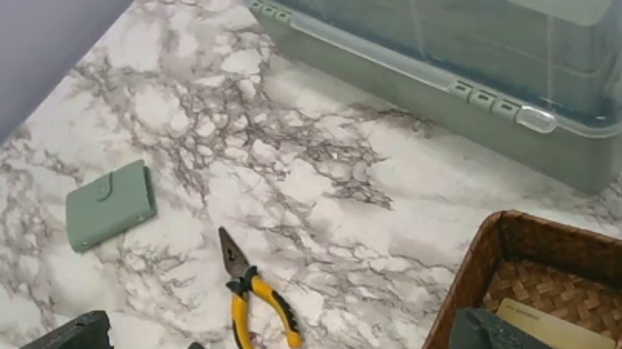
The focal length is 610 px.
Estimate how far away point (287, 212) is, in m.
0.595
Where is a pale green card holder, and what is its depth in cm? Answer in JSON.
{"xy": [116, 202], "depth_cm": 66.6}
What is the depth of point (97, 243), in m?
0.670
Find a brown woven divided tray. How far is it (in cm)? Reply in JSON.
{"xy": [613, 286], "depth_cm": 44.8}
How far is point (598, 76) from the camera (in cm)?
36.2
